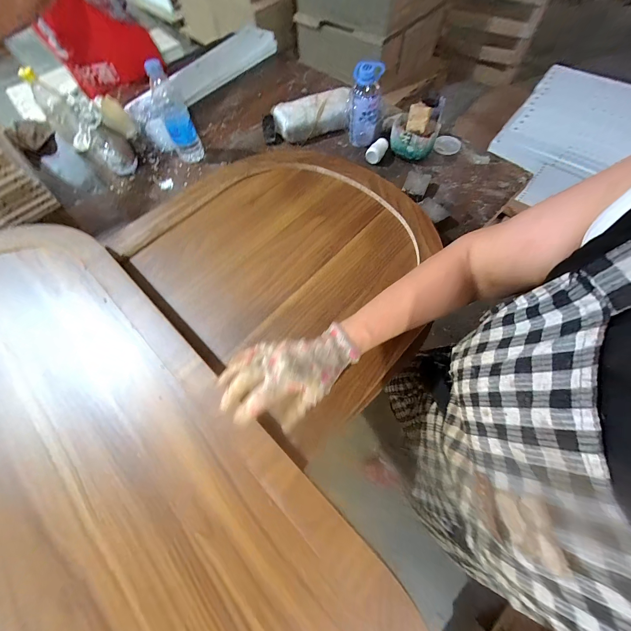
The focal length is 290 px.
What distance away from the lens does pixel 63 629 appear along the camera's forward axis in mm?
301

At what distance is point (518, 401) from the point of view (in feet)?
0.705

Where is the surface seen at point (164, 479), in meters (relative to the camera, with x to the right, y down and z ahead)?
(-0.192, 0.208, 0.364)

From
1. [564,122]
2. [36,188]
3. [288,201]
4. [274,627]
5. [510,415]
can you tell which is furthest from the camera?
[564,122]

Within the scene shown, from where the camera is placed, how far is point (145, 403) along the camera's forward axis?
0.401 m

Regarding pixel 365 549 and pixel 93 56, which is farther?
pixel 93 56

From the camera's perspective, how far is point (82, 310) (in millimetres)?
466

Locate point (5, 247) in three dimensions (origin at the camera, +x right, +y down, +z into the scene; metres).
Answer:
(-0.579, -0.127, 0.536)

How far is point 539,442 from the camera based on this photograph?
0.199 m

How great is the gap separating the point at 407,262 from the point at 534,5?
6.826 feet

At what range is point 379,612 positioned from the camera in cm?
28.9

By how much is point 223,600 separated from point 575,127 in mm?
1820

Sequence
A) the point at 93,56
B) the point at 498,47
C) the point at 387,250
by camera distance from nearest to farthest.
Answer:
the point at 387,250 → the point at 93,56 → the point at 498,47

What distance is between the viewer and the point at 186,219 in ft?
1.914

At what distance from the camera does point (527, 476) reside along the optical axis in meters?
0.209

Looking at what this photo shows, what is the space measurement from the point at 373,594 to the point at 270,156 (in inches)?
28.45

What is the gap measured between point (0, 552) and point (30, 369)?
0.744 feet

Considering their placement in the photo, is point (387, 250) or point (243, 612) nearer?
point (243, 612)

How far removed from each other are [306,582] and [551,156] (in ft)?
5.477

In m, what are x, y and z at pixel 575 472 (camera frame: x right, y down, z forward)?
(0.160, 0.097, 0.177)

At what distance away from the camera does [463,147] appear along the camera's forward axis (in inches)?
27.58

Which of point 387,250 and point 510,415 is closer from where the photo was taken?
point 510,415

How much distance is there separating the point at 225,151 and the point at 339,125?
0.310 metres
